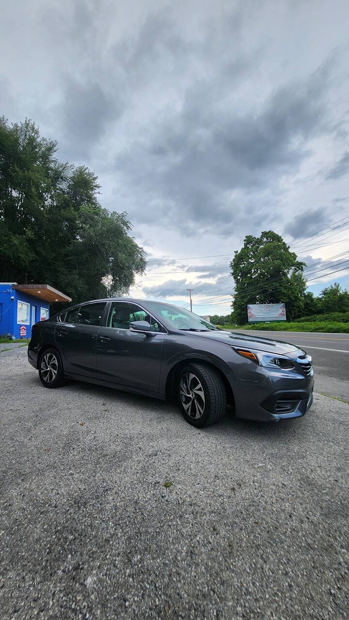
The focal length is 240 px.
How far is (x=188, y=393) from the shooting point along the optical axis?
2555mm

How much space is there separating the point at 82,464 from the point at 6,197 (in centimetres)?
2445

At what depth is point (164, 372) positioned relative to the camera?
2707 millimetres

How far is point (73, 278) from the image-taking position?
21500mm

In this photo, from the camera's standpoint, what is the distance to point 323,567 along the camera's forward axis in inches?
42.4

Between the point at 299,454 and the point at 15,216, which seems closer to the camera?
the point at 299,454

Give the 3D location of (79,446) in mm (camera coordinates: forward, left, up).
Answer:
(2096, 838, -1197)

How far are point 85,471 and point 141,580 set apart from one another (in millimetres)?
896

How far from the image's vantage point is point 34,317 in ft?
57.1

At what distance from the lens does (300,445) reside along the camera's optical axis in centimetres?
216

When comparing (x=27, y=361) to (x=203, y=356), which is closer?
(x=203, y=356)

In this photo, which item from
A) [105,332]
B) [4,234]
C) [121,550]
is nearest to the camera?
[121,550]

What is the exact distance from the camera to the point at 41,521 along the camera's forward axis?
1325 mm

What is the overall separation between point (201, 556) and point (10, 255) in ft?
69.5

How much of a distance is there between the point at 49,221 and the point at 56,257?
10.8 feet

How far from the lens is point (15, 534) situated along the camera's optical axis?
123 cm

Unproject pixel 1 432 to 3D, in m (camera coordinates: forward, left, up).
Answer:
(2.35, 1.70, -1.20)

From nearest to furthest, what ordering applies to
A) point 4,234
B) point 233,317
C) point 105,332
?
1. point 105,332
2. point 4,234
3. point 233,317

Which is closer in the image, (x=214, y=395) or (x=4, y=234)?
(x=214, y=395)

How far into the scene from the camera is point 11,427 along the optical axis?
8.00 feet

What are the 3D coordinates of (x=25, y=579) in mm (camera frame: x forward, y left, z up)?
(1010, 629, -1140)

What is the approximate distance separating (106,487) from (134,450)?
0.46 m

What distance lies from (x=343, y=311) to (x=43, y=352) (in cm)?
4468
